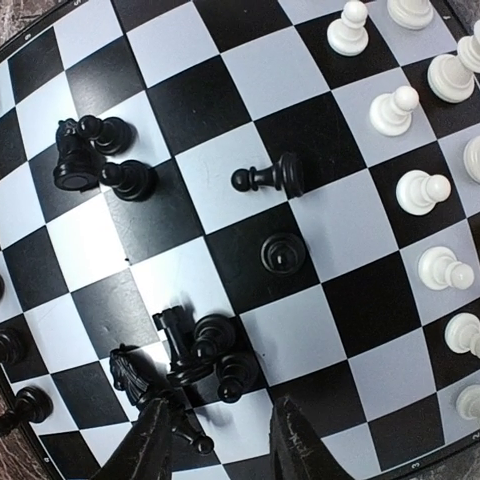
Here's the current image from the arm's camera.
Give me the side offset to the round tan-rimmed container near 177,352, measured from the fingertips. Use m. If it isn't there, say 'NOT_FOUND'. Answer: NOT_FOUND
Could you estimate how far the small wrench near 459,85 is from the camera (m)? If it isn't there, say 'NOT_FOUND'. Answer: NOT_FOUND
If the end effector should aim straight at the board near 349,290, what in-plane move is needed (m)? If it isn't there, say 'NOT_FOUND'. Answer: right by 0.046, then up by 0.021
